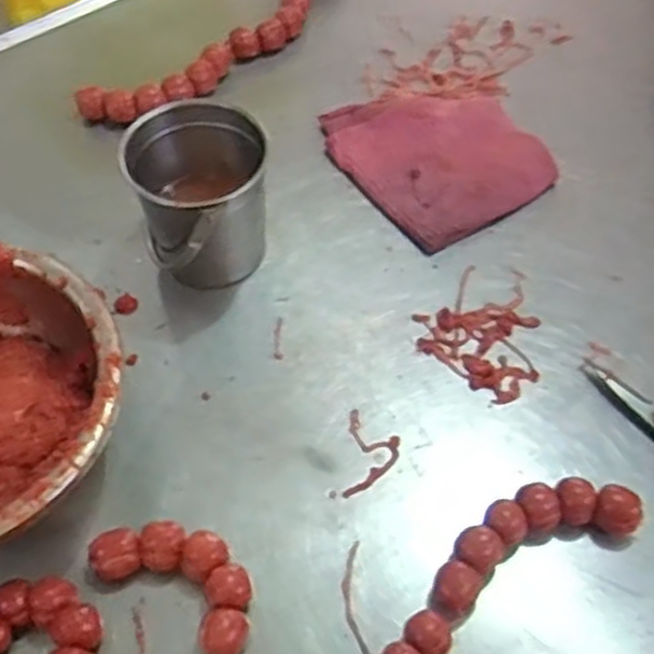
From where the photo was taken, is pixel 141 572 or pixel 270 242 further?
pixel 270 242

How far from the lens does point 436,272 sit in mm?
812

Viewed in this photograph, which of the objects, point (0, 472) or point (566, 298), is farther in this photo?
point (566, 298)

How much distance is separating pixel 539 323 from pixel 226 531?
0.35 m

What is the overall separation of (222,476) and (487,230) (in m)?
0.36

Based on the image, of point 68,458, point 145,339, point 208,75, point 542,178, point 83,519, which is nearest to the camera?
point 68,458

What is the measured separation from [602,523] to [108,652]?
0.40 meters

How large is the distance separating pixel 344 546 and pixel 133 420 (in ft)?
0.70

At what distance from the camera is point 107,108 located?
3.030ft

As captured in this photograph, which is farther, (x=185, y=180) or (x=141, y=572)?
(x=185, y=180)

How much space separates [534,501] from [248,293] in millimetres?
331

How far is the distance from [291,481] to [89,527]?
6.71 inches

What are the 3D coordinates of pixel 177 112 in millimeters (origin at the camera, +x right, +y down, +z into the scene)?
(-134, -192, 748)

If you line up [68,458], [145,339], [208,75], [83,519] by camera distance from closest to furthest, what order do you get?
[68,458] → [83,519] → [145,339] → [208,75]

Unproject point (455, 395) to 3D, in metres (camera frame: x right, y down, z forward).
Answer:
(0.114, 0.062, 0.735)

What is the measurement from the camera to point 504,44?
1009 millimetres

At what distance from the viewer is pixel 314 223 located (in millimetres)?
844

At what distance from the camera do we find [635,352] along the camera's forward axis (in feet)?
2.45

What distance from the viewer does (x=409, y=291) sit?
804mm

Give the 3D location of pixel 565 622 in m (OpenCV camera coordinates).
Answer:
(0.182, 0.225, 0.621)

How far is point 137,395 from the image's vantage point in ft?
2.37

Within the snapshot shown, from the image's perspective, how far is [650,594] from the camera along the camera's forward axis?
0.63 m

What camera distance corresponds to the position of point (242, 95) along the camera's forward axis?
92.5 cm
